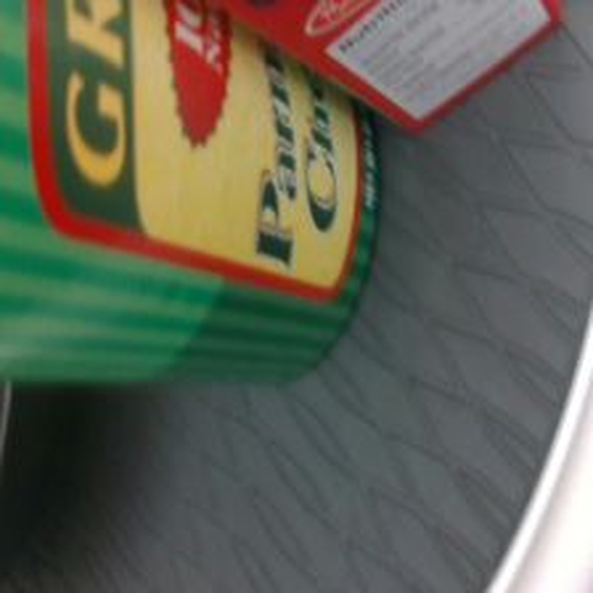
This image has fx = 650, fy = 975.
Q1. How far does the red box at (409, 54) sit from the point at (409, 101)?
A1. 15 millimetres

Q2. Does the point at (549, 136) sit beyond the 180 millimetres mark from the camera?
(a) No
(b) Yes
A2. (a) No

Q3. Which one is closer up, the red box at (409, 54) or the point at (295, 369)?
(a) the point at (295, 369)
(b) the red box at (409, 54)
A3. (b) the red box at (409, 54)

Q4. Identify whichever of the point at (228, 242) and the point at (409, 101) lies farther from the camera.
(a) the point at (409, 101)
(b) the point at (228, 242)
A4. (a) the point at (409, 101)

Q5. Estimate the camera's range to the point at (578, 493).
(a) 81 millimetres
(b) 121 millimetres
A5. (b) 121 millimetres

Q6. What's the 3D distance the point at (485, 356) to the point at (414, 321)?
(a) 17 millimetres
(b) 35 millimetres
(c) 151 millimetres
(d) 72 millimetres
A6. (a) 17 millimetres

